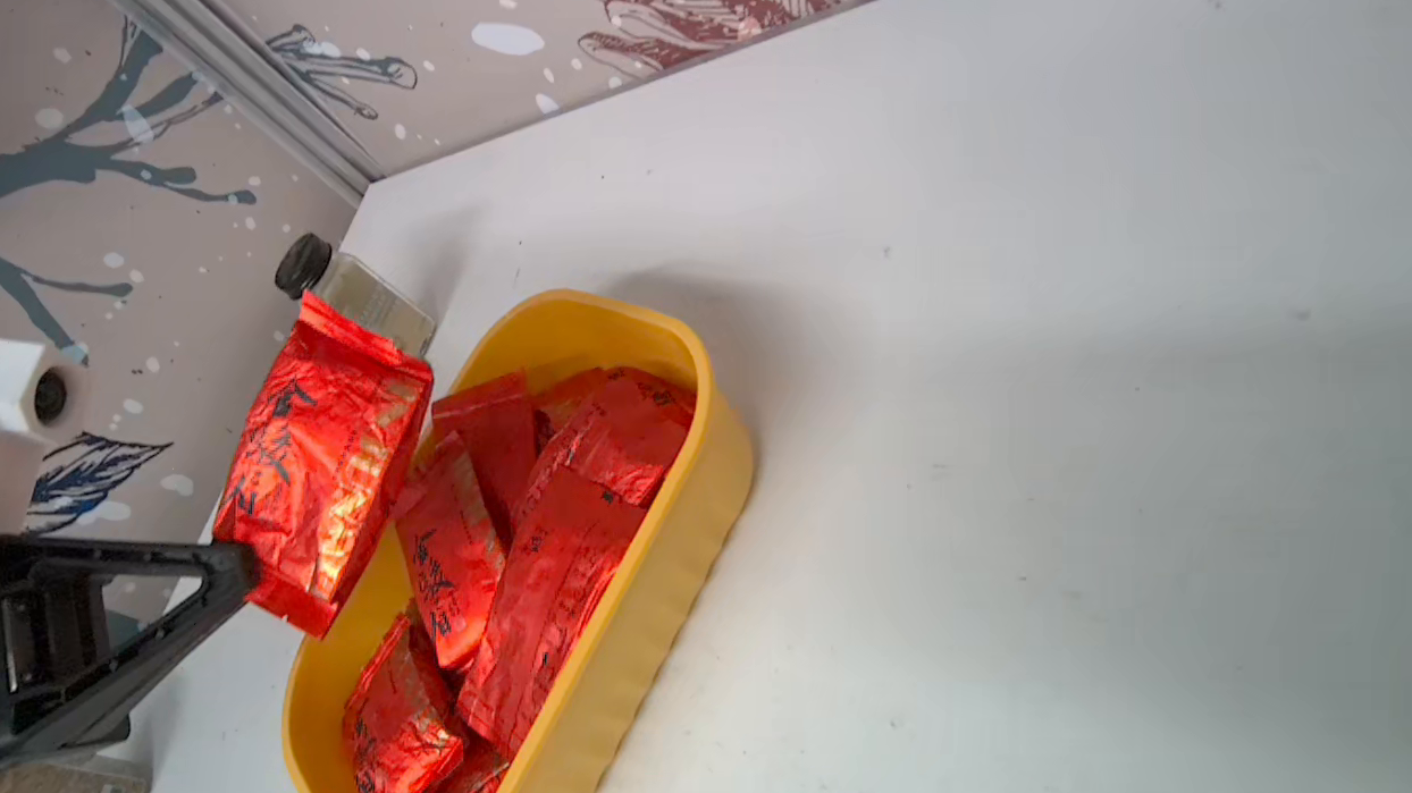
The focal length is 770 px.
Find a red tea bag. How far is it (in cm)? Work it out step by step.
Position in the image: (336, 415)
Opposite edges: (254, 604), (377, 335)
Span in the image = √((377 − 254)² + (604 − 335)²) = 296 px
Physical span ≈ 10.0 cm
Distance = focal length × physical span ÷ span in the image = 770 × 10.0 ÷ 296 = 26.0 cm
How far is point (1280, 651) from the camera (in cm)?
21.1
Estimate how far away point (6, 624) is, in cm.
24.4
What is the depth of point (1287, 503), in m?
0.224
